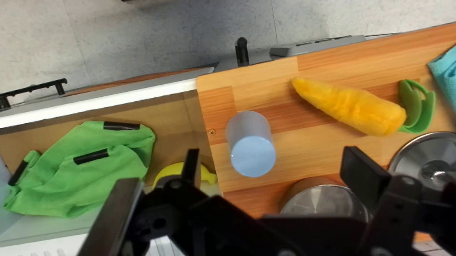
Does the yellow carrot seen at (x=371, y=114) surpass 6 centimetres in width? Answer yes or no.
No.
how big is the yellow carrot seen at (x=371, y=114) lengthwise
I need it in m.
0.10 metres, roughly.
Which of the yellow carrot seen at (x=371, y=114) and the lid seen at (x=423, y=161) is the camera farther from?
The lid is more distant.
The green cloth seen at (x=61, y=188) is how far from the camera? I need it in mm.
I'd estimate 387 millimetres.
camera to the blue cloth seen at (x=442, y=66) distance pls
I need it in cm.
The depth is 25 centimetres.
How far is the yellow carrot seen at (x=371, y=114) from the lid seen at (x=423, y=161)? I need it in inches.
About 4 inches.
